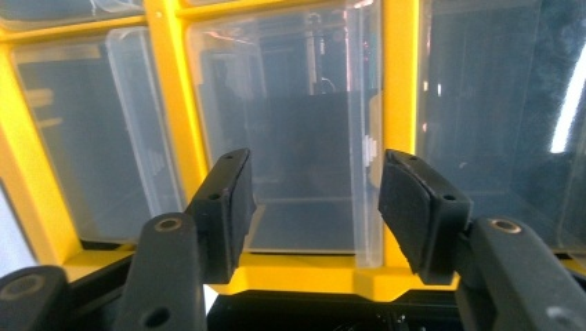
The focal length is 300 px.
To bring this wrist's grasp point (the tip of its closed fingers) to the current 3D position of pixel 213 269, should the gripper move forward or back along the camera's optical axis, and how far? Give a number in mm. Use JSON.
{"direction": "back", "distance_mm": 33}

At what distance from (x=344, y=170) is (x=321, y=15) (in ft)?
0.214

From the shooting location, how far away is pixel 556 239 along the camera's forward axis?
141 mm

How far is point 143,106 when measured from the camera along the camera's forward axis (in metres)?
0.129

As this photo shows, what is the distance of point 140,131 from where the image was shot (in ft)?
0.431

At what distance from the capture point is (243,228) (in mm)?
91

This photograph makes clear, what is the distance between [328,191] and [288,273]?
47mm

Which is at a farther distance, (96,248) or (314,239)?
(96,248)

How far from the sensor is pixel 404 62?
11.3 centimetres

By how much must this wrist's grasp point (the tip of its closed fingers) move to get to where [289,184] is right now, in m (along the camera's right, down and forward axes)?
(-0.010, 0.002, 0.031)

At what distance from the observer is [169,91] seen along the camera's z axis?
0.428ft

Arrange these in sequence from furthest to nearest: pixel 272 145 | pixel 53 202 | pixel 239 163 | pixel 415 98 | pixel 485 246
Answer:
pixel 53 202, pixel 272 145, pixel 415 98, pixel 239 163, pixel 485 246

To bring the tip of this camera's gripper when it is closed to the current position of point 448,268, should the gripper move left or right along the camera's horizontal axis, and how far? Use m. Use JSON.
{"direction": "right", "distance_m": 0.032}

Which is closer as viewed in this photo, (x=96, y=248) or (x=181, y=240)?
(x=181, y=240)

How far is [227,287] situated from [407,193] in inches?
4.37

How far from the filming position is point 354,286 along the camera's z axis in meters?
0.145

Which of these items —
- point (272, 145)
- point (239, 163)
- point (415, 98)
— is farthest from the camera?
point (272, 145)

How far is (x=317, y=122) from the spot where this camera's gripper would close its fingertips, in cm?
3.2

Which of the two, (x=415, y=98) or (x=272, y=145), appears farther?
(x=272, y=145)

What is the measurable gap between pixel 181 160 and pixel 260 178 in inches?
1.49

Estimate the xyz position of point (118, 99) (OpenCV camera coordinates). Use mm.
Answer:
(-84, -32, 144)

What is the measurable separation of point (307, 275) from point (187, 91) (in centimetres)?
10.3

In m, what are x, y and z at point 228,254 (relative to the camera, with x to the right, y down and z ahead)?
(-0.017, 0.023, 0.079)

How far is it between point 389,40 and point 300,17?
0.035 meters

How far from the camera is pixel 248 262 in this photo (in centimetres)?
15.4

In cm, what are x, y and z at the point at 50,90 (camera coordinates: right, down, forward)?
(-12.0, -3.7, 14.8)

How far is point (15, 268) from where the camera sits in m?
0.170
